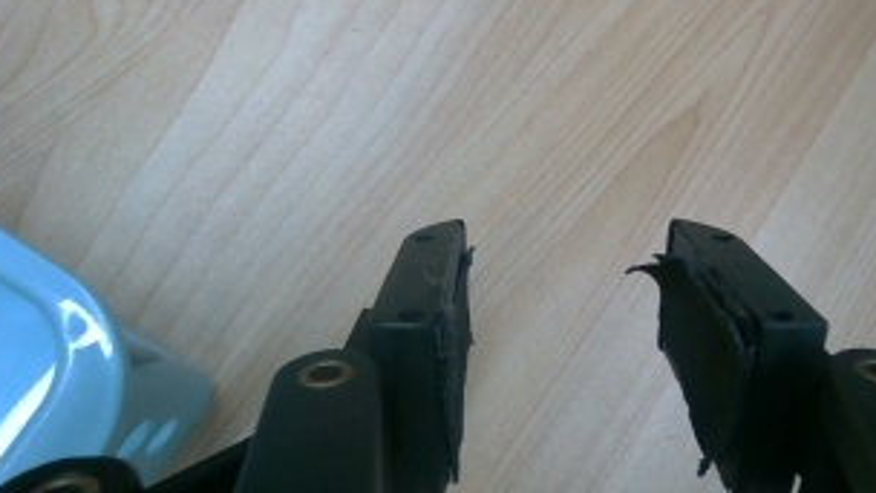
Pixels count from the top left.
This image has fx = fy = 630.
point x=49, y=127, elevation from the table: 0.00 meters.
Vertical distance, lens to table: 0.18 meters.
